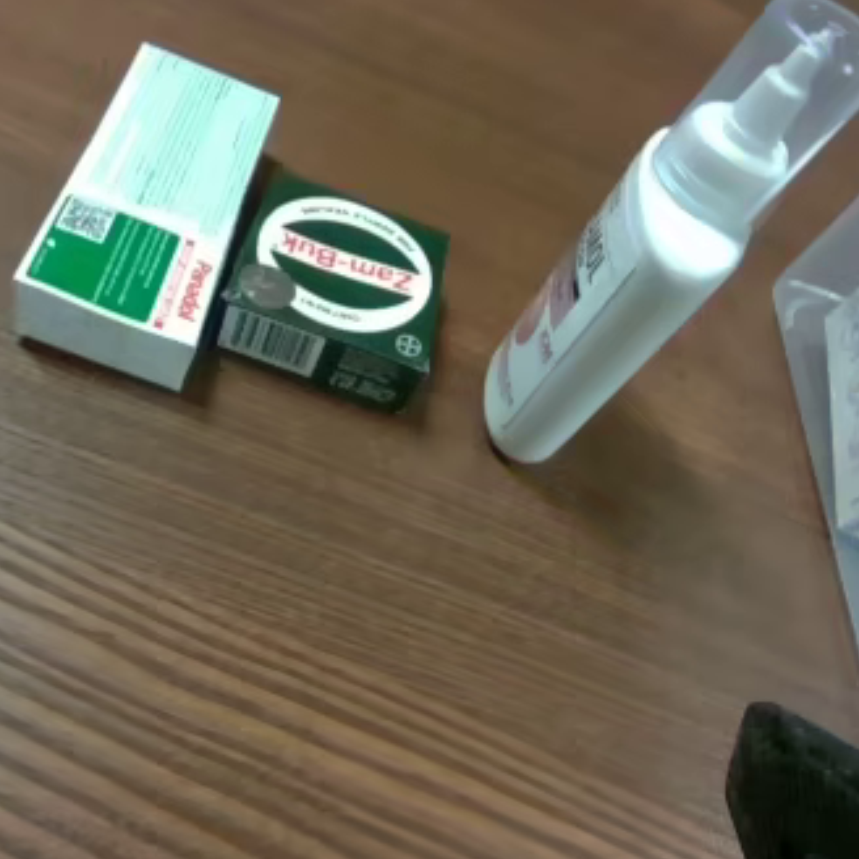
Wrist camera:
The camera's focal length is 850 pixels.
Give your best guess for how wide the white-and-green box seen at (124, 263) is. Measure in inches. Digits only.

2.0

Across, is the green Zam-Buk box seen at (333, 289) bigger than 1 in? Reply YES or NO.

YES

Could you tell me how far apart the green Zam-Buk box seen at (333, 289) and the white-and-green box seen at (124, 263) really are in inches? Digits only.

2.4

